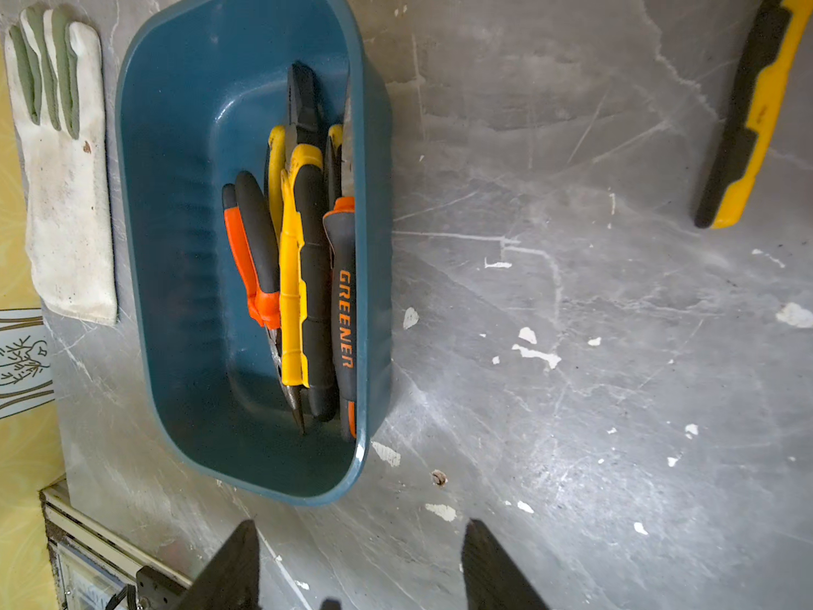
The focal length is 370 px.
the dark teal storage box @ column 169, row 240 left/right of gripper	left
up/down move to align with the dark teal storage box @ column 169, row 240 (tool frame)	up 2.8 cm
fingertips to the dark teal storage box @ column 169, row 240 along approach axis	18.4 cm
